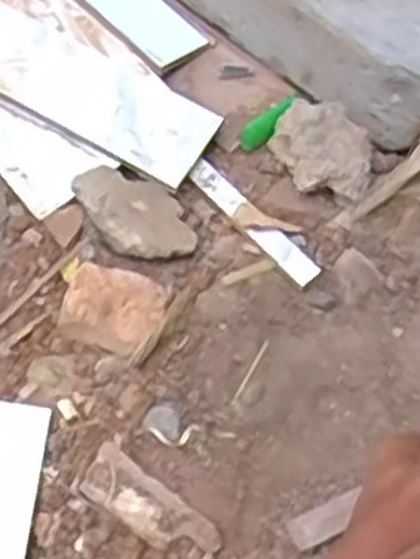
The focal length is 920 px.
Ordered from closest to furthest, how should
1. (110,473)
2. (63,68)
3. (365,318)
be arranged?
(110,473) → (365,318) → (63,68)

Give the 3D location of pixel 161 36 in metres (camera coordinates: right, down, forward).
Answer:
(-0.040, -0.200, 0.739)

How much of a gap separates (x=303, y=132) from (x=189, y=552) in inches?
11.72

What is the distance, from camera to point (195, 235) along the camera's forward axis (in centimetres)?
66.3

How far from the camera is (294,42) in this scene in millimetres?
693

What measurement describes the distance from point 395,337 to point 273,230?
0.112 metres

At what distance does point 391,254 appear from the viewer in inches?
26.26

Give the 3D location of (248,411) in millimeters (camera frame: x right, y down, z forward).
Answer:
(25, 86, 614)

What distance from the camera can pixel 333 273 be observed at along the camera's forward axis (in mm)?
646

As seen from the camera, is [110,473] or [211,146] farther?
[211,146]

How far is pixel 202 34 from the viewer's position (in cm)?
75.2

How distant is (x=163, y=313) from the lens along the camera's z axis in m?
0.637

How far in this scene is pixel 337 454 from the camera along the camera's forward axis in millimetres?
612

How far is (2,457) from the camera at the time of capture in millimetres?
582

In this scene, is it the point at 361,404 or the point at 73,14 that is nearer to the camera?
the point at 361,404

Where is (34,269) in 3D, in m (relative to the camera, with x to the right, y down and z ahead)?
(-0.122, -0.008, 0.640)

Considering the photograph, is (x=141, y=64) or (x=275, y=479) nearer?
(x=275, y=479)

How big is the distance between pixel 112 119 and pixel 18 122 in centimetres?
7.2

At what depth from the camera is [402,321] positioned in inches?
25.20

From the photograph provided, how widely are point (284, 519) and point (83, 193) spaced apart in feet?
0.852

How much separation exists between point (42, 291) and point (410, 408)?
0.260 metres

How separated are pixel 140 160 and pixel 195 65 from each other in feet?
0.370

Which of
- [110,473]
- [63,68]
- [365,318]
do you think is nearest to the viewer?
[110,473]
